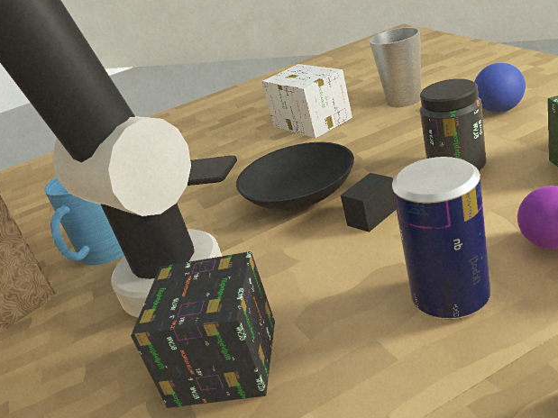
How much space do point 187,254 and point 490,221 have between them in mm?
310

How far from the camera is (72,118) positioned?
0.486 metres

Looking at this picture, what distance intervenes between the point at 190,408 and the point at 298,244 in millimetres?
225

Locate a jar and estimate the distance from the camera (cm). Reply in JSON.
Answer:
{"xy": [453, 121], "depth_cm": 62.5}

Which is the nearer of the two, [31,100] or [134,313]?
[31,100]

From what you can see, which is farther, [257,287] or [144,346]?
[257,287]

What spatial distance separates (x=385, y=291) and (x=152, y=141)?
0.251 m

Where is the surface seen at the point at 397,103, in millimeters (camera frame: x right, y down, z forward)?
(184, -164, 890)

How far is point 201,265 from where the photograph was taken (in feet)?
1.614

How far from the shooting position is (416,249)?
0.452 metres

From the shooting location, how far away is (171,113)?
116.3 cm

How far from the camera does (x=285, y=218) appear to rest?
691 millimetres

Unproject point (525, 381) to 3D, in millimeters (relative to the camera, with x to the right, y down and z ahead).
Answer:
(175, 123, 410)

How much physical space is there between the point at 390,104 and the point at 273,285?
44.0cm

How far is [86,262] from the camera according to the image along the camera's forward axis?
714 mm

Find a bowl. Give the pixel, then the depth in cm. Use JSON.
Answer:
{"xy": [296, 176], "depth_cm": 76.7}

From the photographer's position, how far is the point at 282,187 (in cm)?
74.9

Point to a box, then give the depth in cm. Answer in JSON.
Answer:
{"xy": [206, 331], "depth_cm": 42.6}

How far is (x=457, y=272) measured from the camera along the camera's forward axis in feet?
1.472

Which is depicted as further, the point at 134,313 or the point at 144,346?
the point at 134,313

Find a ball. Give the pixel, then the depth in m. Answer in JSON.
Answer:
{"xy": [500, 86], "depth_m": 0.748}
